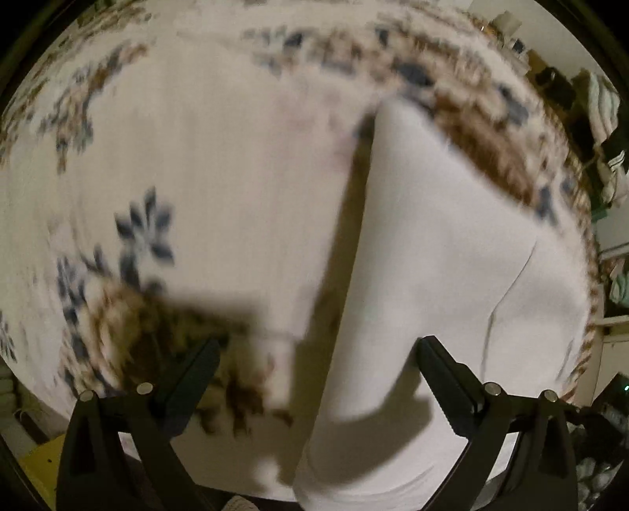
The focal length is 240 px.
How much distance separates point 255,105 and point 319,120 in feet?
0.159

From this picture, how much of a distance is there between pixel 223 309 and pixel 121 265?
8.7 centimetres

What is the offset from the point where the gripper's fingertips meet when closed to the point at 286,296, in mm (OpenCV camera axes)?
(-18, -17, 16)

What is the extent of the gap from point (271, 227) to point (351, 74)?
155mm

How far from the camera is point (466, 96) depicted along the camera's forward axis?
6.89 inches

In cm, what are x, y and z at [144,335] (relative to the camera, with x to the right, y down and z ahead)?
(-11.7, 4.6, 13.0)

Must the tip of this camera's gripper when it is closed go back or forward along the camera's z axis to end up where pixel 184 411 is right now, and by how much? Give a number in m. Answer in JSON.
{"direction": "back", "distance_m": 0.062}

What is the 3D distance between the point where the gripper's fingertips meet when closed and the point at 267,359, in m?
0.042

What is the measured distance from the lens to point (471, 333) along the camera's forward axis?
12.7cm

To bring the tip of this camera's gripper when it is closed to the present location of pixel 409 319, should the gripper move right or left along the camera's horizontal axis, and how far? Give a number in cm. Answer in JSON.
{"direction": "right", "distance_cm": 4.5}

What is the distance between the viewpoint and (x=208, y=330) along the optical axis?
13.9 cm

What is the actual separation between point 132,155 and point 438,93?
0.279 m

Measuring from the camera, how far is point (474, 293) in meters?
0.126

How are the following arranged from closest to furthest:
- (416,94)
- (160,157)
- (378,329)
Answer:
(378,329) < (160,157) < (416,94)

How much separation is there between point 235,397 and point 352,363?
90 millimetres

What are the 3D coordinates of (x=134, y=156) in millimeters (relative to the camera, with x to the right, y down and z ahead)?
(-138, -85, 129)

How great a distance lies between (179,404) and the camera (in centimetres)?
6.6

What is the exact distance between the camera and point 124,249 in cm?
13.2

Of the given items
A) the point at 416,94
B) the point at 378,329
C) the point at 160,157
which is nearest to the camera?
the point at 378,329

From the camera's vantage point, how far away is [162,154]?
0.433 feet

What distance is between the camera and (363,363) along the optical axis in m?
0.104

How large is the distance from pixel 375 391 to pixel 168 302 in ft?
0.441

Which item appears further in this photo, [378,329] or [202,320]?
[202,320]

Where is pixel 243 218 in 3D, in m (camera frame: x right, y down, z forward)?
(-0.045, -0.031, 0.142)

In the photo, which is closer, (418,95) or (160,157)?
(160,157)

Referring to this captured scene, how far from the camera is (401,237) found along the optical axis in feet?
0.365
